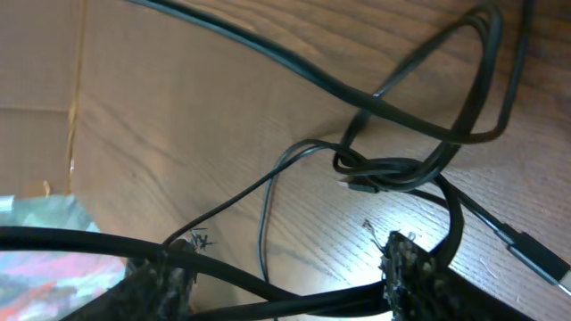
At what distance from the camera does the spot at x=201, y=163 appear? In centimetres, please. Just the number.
38
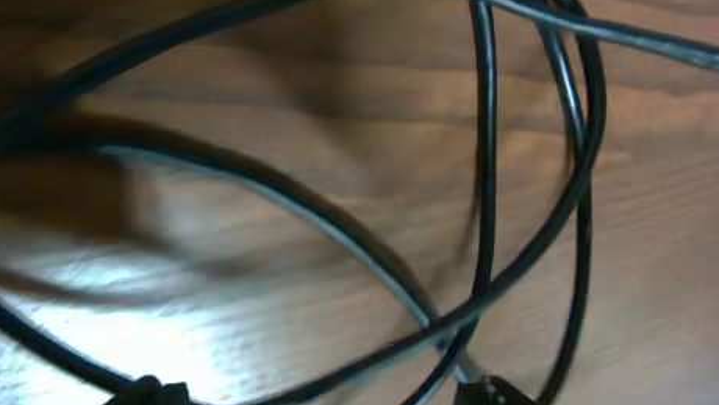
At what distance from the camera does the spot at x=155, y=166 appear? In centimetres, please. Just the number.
11
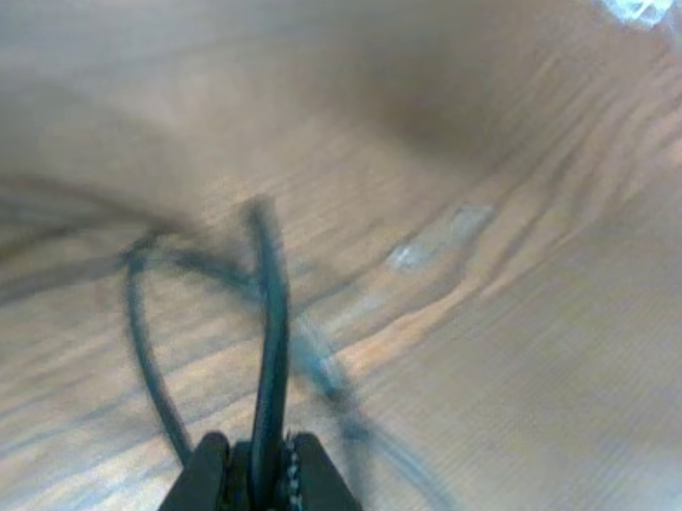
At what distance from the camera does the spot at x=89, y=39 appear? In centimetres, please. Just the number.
28
